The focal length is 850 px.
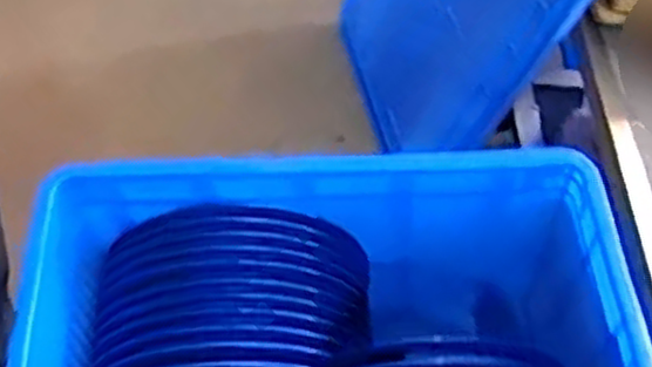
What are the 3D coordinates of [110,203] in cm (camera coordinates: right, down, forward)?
(-24.5, 2.2, 96.5)

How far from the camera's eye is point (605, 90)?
1.000 m

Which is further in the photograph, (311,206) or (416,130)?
(416,130)

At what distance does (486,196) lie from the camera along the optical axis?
0.927m

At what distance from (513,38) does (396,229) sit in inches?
13.30

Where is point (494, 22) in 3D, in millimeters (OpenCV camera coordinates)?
(235, -225, 1168)

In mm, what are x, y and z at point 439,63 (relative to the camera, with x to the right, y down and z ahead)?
(173, -183, 1281)

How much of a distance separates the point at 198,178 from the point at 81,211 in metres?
0.156

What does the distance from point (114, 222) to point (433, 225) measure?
1.214 feet

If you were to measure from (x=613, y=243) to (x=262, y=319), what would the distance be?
1.196 feet

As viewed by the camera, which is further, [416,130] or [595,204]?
[416,130]

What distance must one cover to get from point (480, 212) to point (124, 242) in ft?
1.342

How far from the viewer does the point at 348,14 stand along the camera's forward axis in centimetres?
157.4

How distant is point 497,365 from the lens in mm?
872

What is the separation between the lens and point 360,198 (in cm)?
94.9

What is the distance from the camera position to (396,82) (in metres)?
1.397

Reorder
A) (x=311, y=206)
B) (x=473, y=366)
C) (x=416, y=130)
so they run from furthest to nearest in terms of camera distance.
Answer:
1. (x=416, y=130)
2. (x=311, y=206)
3. (x=473, y=366)

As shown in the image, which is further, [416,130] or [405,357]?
[416,130]

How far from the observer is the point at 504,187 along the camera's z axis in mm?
909

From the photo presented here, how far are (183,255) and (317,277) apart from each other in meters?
0.149

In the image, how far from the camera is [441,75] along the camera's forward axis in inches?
50.56

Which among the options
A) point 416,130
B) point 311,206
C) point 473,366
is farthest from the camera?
point 416,130

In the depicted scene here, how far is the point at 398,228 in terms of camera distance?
0.982 m
